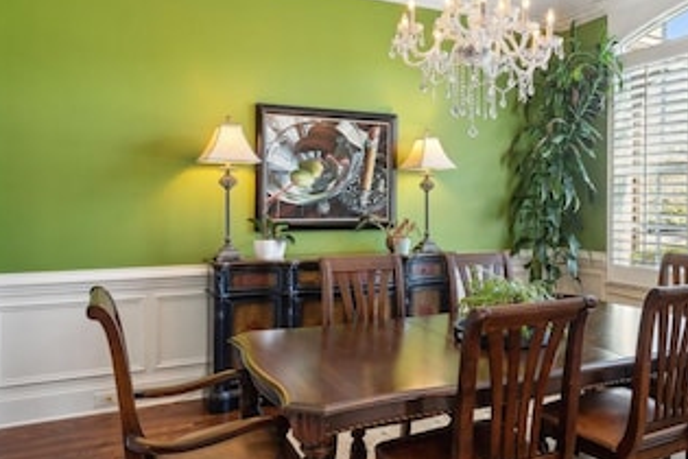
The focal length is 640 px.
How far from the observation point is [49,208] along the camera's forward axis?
14.0 feet

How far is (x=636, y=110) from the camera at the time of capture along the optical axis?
4.69m

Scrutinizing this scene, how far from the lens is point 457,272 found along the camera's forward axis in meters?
3.36

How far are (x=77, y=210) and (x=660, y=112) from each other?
13.4 ft

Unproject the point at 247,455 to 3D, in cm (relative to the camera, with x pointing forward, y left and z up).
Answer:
(231, 31, -78)

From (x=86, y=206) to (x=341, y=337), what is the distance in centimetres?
232

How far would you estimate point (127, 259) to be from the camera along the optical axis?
4427 millimetres

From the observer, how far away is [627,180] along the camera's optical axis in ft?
15.7

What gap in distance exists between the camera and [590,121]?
5066 millimetres

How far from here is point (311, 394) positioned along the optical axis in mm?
2022

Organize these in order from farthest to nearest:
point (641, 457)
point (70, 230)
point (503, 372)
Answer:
point (70, 230) → point (641, 457) → point (503, 372)

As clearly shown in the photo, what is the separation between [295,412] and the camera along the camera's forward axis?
193cm

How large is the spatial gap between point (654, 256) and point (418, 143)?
6.57ft

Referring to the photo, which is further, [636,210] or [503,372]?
[636,210]

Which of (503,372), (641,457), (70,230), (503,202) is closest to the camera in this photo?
(503,372)

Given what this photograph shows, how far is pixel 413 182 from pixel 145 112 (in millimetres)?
2025

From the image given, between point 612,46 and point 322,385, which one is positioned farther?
point 612,46

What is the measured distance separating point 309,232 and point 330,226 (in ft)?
0.55

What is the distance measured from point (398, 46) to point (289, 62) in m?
1.83

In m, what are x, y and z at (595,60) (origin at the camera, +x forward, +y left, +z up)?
(4.85, -2.04, 1.37)

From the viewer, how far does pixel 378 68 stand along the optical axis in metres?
4.97

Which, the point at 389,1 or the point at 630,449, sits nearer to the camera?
the point at 630,449

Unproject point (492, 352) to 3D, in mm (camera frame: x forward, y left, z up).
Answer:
(1868, -450, -367)
